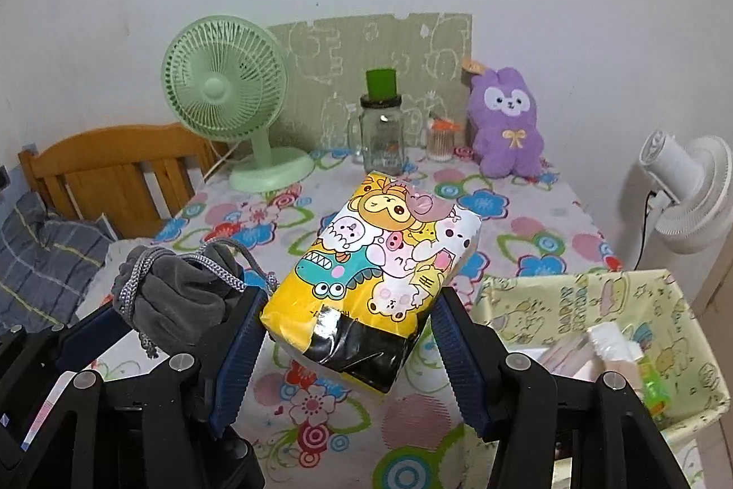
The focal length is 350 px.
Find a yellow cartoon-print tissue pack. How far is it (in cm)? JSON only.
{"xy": [350, 311], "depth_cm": 10.3}
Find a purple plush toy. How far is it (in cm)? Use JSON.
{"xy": [509, 144], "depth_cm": 54.6}
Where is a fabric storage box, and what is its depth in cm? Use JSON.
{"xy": [531, 311], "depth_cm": 24.6}
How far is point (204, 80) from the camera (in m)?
0.466
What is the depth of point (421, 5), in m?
0.571
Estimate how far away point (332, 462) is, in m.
0.219
